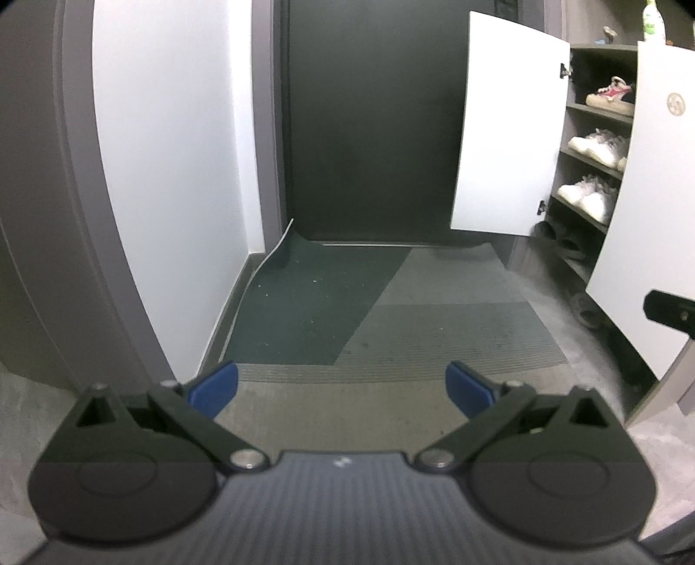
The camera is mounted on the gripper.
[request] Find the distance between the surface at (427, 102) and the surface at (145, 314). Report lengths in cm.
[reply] 113.1
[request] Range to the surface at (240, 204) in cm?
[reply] 106.4
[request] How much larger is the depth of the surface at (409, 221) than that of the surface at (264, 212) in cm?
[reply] 21.2
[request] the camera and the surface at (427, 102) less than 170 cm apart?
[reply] Yep
